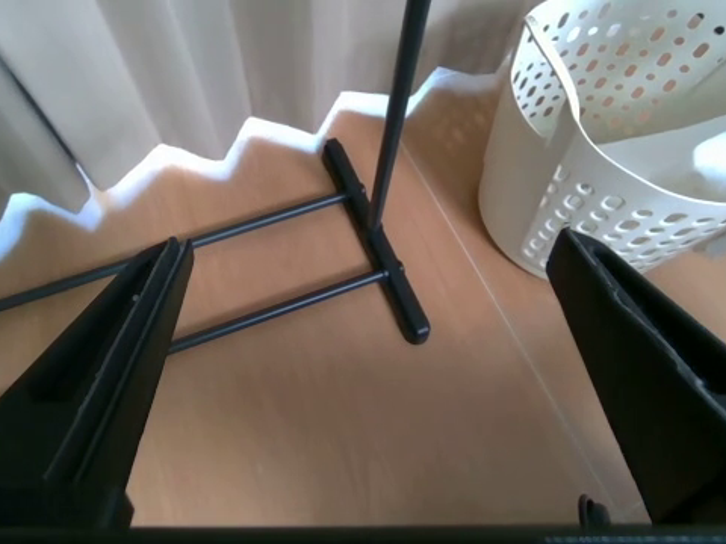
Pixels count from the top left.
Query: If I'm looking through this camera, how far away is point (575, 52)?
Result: That's 31.0 in.
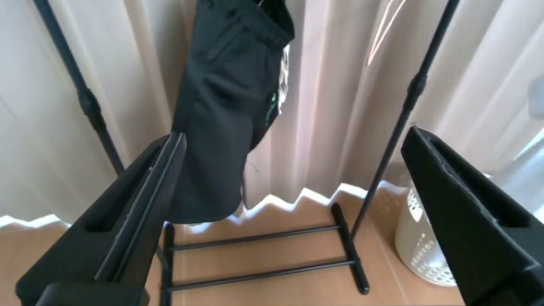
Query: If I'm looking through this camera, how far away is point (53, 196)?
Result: That's 47.4 in.
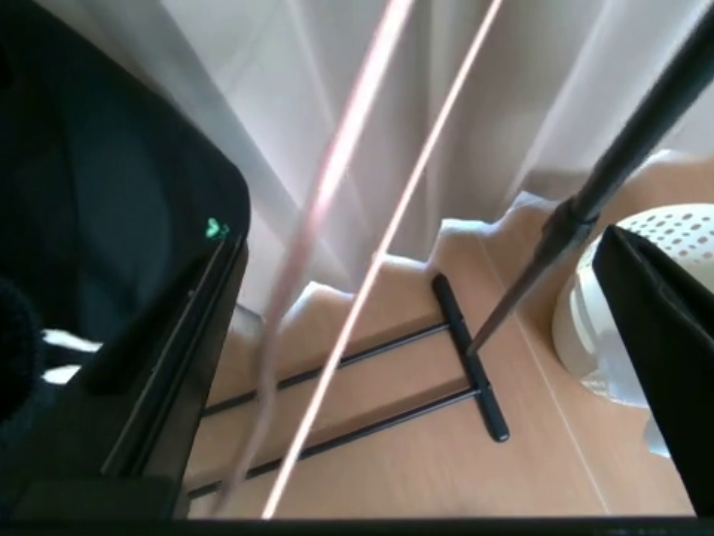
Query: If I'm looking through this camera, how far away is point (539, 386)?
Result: That's 43.7 in.
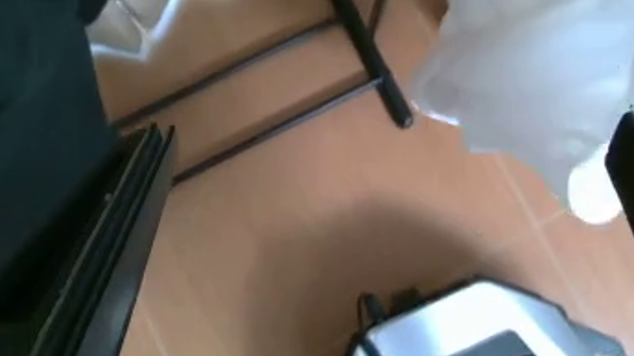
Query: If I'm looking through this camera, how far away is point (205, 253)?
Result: That's 50.7 in.
